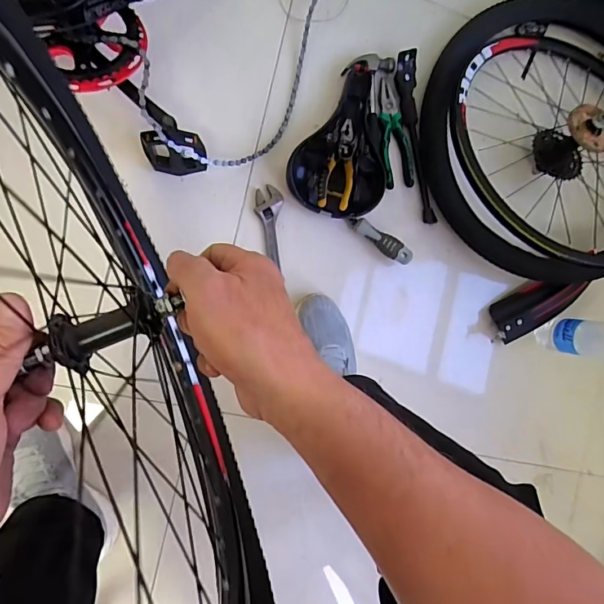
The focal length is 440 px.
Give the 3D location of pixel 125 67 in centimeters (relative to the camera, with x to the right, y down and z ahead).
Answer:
(-23.2, -30.7, 57.9)

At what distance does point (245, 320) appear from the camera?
0.806ft

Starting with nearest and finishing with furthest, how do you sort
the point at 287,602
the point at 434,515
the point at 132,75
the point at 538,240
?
1. the point at 434,515
2. the point at 132,75
3. the point at 538,240
4. the point at 287,602

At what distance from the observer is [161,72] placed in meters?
0.702

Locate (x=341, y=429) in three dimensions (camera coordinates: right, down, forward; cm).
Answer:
(2.1, 6.8, 23.5)

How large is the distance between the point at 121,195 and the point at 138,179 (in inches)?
8.67

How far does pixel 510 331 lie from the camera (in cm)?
82.7

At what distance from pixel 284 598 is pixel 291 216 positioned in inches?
28.92

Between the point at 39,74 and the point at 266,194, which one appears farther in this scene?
the point at 266,194

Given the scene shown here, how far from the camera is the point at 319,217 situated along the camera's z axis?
2.480 ft

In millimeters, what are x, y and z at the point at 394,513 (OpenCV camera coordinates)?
(48, 110, 229)

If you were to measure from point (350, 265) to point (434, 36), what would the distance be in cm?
43.5

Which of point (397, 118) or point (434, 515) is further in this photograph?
point (397, 118)

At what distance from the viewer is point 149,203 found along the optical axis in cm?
71.3

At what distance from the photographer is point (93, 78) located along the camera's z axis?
0.565m

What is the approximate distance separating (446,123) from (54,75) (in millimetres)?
608

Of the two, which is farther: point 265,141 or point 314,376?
point 265,141

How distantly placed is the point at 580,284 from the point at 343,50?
2.029 ft

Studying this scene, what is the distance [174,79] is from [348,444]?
0.682 meters

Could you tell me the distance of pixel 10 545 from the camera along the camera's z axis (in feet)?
1.683

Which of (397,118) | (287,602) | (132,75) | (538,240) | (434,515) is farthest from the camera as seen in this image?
(287,602)

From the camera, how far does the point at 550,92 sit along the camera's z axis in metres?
0.823

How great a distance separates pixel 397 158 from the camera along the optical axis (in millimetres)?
785
